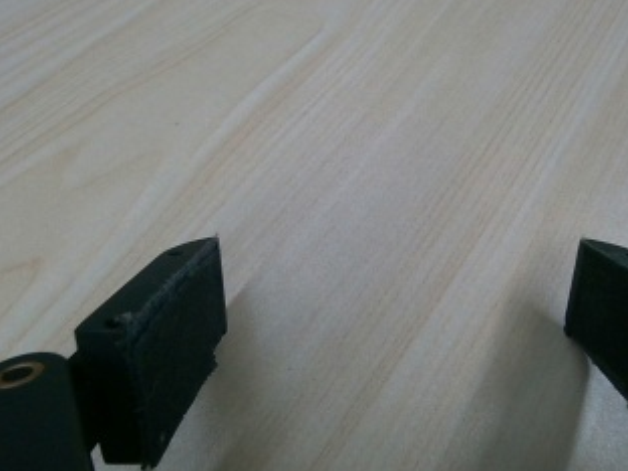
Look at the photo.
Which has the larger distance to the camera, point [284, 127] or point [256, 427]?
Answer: point [284, 127]
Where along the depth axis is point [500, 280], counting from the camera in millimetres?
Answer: 104
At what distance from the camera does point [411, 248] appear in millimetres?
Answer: 110
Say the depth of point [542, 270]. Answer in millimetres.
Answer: 104
